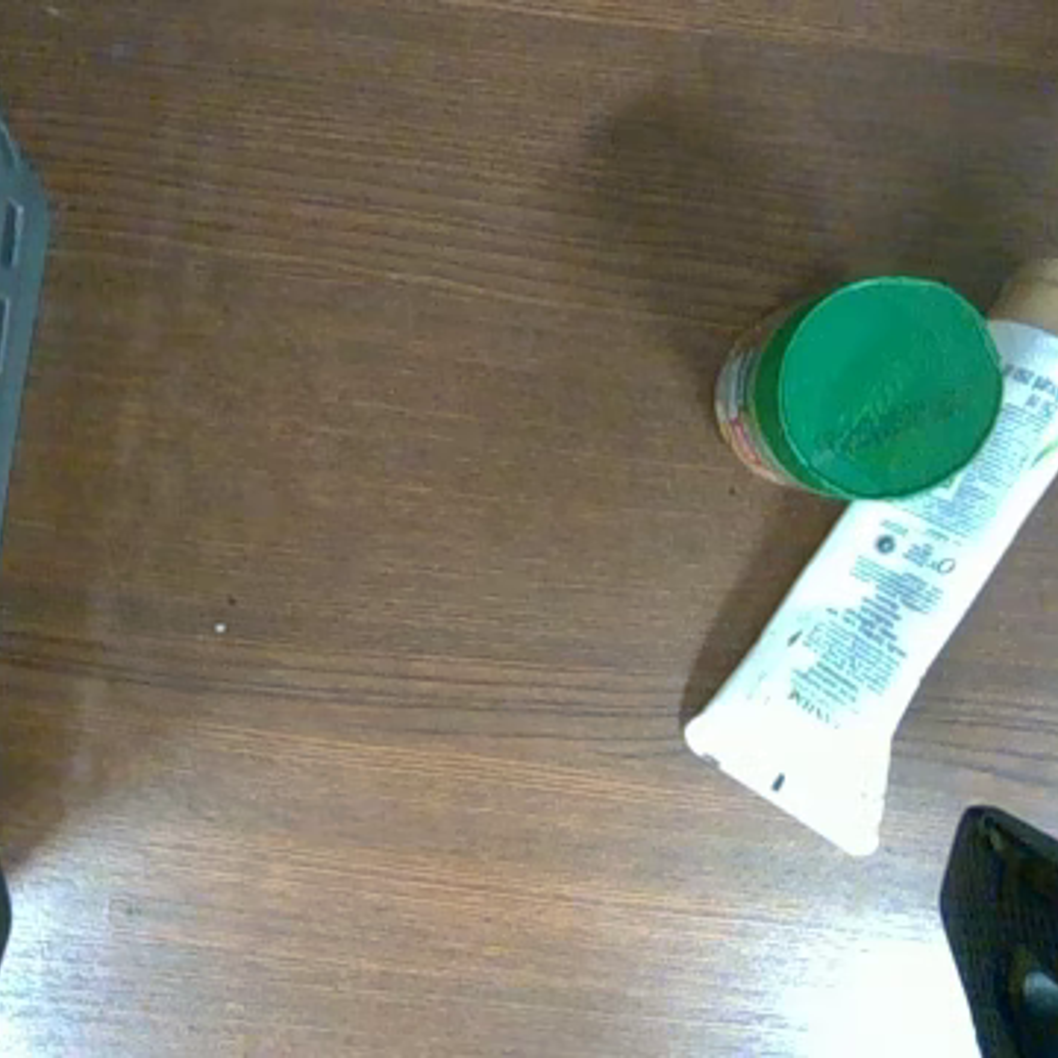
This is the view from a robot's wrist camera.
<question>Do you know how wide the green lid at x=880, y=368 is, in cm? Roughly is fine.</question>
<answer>I'd estimate 7 centimetres.</answer>
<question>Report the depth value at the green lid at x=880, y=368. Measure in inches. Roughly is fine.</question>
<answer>Somewhere near 11 inches.</answer>
